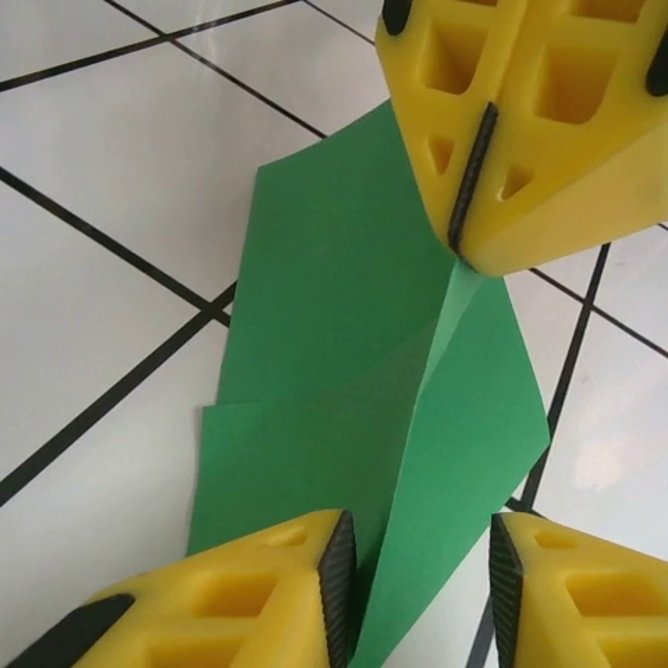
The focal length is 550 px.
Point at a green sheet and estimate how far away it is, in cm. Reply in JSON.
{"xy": [379, 397], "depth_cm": 13.3}
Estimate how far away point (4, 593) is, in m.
0.096
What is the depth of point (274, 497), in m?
0.120
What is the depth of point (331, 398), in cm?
13.8
